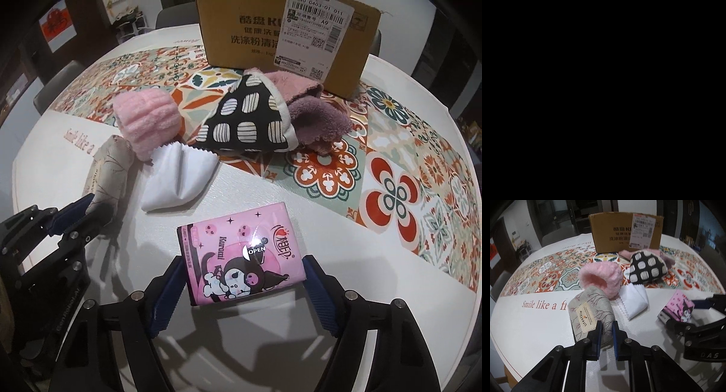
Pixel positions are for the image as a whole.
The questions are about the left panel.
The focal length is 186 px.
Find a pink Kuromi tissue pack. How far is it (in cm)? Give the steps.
Position in the image: (241, 257)
Opposite edges: (186, 268), (297, 241)
Size in pixels = √((297 - 186)² + (268 - 241)²) = 114 px
Physical size ≈ 6.7 cm
Depth = focal length · physical size / size in pixels = 186 · 6.7 / 114 = 10.9 cm
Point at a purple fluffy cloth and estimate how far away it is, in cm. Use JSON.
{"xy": [319, 120], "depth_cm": 12.7}
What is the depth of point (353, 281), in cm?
12.2
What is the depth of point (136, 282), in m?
0.13
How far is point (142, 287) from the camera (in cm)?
12.7
